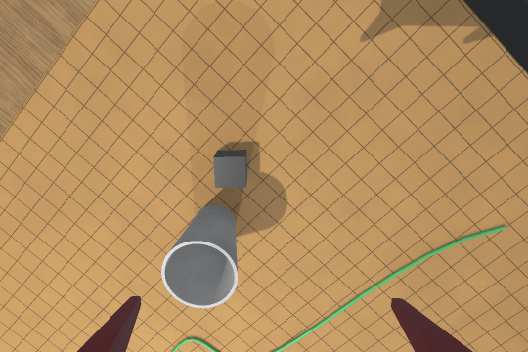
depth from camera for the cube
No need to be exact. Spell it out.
Thirty-seven centimetres.
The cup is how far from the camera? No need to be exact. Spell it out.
Thirty-eight centimetres.
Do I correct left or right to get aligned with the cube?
Left.
